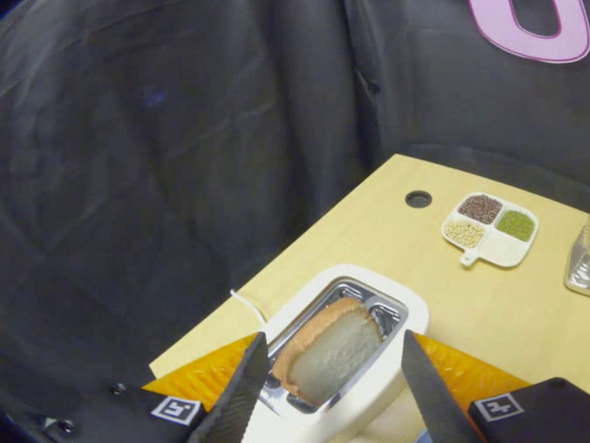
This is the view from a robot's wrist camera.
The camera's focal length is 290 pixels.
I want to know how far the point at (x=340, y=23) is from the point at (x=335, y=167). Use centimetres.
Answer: Estimated: 46.7 cm.
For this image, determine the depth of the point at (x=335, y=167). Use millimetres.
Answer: Its depth is about 782 mm.
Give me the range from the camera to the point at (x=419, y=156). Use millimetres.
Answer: Its depth is about 760 mm.
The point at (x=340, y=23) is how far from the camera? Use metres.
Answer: I'd estimate 0.556 m.
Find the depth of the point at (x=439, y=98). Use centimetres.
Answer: Around 59.4 cm.
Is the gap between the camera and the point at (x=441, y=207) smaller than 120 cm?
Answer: Yep.
